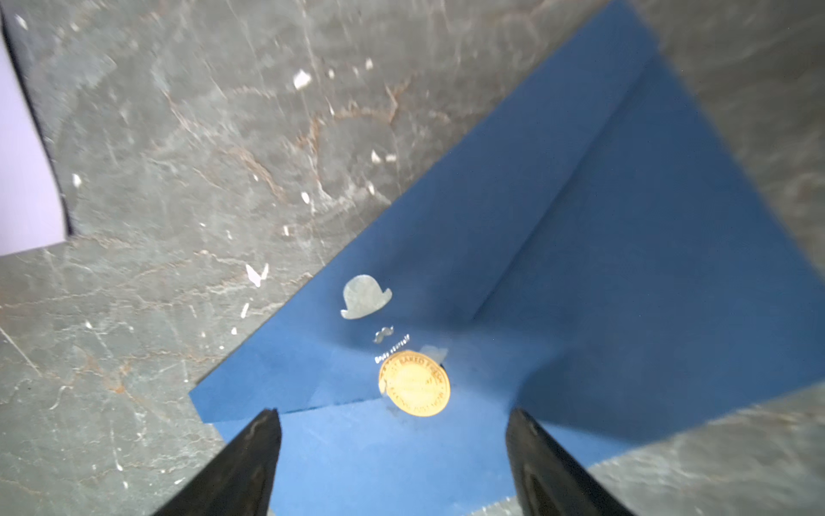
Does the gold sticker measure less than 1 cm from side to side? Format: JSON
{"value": false}
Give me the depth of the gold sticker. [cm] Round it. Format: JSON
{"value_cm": 11}
